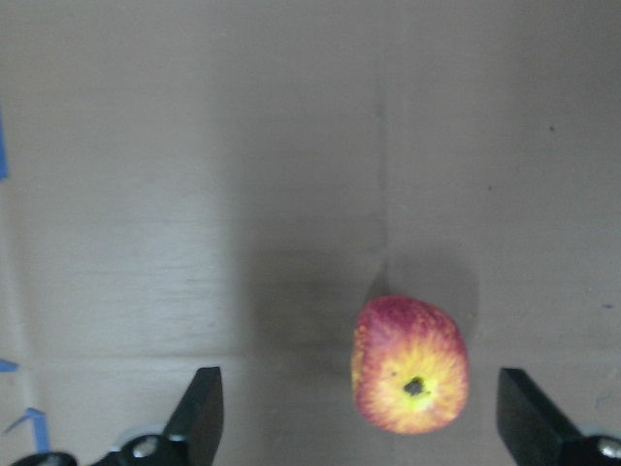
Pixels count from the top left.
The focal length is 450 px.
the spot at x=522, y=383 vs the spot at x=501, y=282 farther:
spot at x=501, y=282
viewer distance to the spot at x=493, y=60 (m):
0.243
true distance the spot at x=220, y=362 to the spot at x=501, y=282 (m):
0.174
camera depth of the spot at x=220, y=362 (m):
0.277
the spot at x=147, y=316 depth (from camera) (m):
0.273
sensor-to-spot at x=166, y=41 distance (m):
0.244
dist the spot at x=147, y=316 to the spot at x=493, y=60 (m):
0.245
